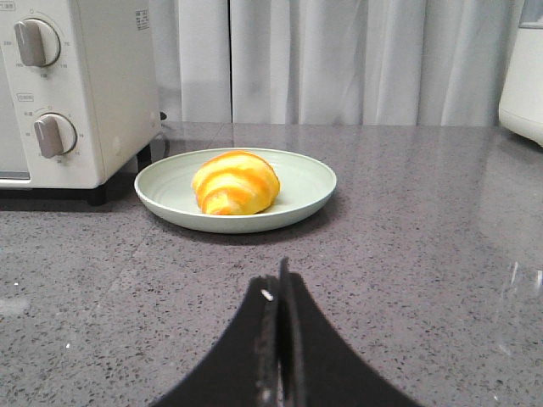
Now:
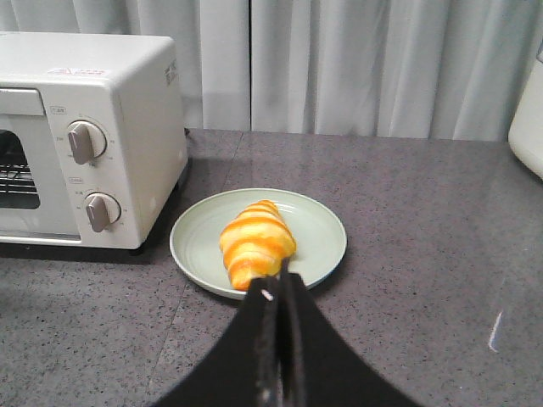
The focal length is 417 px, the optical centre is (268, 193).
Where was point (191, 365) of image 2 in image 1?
[152, 291]
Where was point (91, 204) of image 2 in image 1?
[40, 120]
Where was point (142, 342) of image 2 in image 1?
[92, 273]
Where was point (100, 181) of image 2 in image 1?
[53, 96]
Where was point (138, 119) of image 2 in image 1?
[100, 37]
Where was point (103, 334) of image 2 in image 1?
[46, 267]
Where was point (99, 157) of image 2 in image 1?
[52, 65]
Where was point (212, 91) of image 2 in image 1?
[191, 80]
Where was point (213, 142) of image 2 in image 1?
[192, 130]
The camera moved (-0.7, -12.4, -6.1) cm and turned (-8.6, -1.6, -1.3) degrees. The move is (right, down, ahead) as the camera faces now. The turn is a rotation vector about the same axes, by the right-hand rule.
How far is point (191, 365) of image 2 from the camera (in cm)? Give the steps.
Match in image 1: (152, 291)
Lens distortion: small
Without the rotation = (152, 291) rotated by (8.6, 1.6, 1.3) degrees = (166, 224)
Parallax in y = 224 - 365 = -141 px
Pixels from centre = 224 - 193 = 31 px
Depth = (focal length * move down - pixels from centre * move ahead) / parallax = (417 * (-12.4) - 31 * (-6.1)) / (-141) = (-5170.8 - (-189.1)) / (-141) = -4981.7 / (-141) = 35.3 cm
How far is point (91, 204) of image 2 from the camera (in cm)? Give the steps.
Match in image 1: (40, 120)
Lens distortion: small
Without the rotation = (40, 120) rotated by (8.6, 1.6, 1.3) degrees = (49, 50)
Parallax in y = 50 - 204 = -154 px
Pixels from centre = 50 - 193 = -143 px
Depth = (focal length * move down - pixels from centre * move ahead) / parallax = (417 * (-12.4) - (-143) * (-6.1)) / (-154) = (-5170.8 - 872.3) / (-154) = -6043.1 / (-154) = 39.2 cm
